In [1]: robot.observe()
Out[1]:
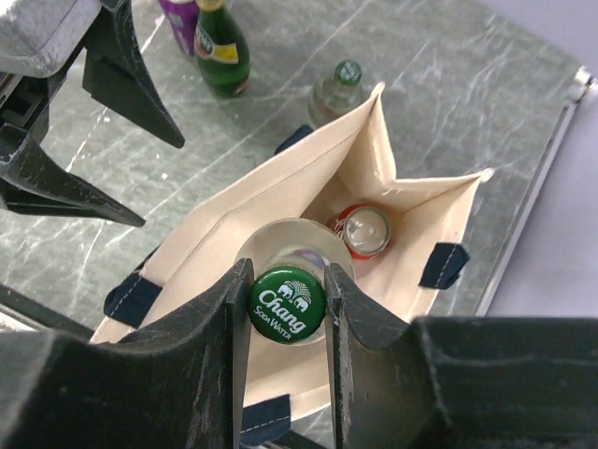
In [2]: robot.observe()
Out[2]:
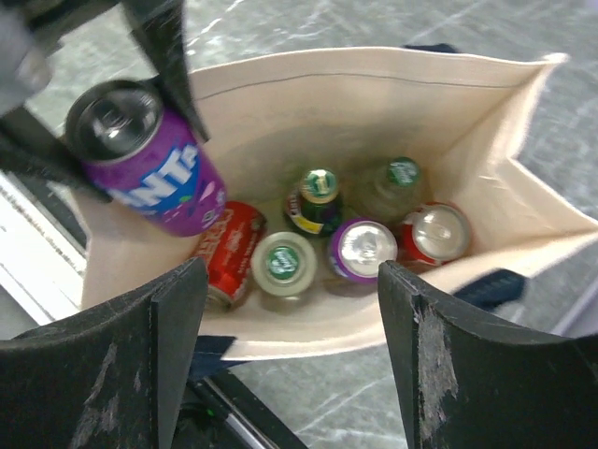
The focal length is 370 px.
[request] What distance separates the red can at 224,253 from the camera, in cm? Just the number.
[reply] 37.2
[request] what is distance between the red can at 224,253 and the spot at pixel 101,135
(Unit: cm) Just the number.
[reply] 19.6
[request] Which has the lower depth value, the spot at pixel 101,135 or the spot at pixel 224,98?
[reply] spot at pixel 101,135
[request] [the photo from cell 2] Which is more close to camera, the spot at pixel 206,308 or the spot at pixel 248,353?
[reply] spot at pixel 248,353
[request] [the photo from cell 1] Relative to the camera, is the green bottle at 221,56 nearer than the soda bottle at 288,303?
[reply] no
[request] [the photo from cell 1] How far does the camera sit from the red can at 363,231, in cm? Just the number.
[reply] 41.1
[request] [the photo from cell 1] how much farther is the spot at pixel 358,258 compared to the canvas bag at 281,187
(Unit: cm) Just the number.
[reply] 10.8
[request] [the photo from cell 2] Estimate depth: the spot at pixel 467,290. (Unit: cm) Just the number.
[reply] 21.4
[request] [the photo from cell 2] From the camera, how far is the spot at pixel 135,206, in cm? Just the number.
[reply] 22.3
